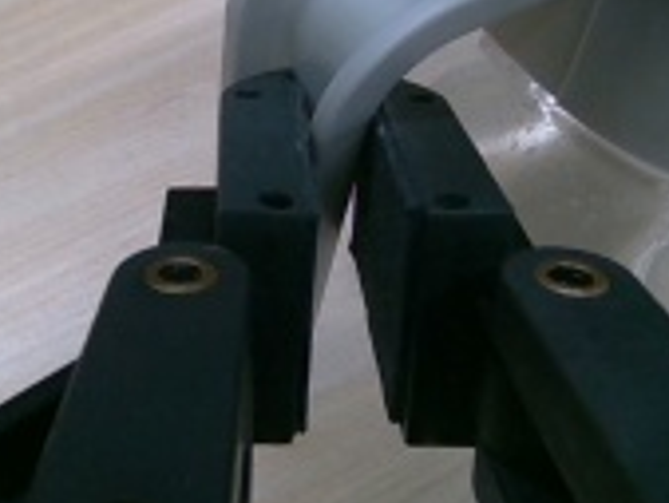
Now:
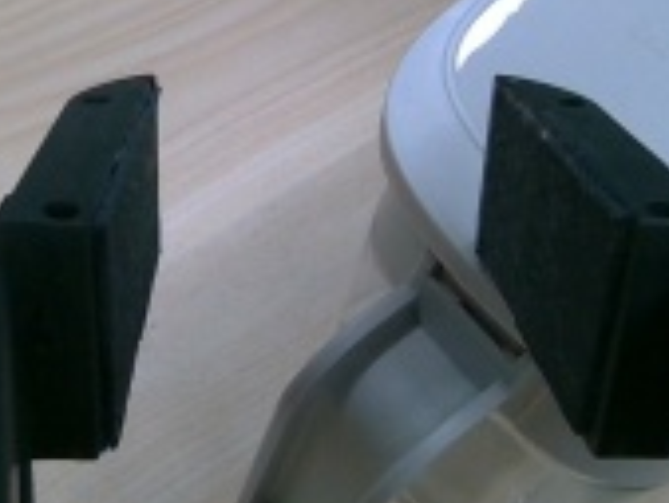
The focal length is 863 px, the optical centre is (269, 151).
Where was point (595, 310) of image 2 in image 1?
on the gripper
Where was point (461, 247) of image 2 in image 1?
moved
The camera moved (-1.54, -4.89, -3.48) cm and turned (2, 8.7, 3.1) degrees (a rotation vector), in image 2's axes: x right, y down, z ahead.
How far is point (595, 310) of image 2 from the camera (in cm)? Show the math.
Match in image 1: it moves with the camera, so can't triangulate
Estimated depth ≈ 8.1 cm
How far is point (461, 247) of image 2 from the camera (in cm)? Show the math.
Match in image 1: it moved, so can't triangulate
Estimated depth ≈ 12.5 cm
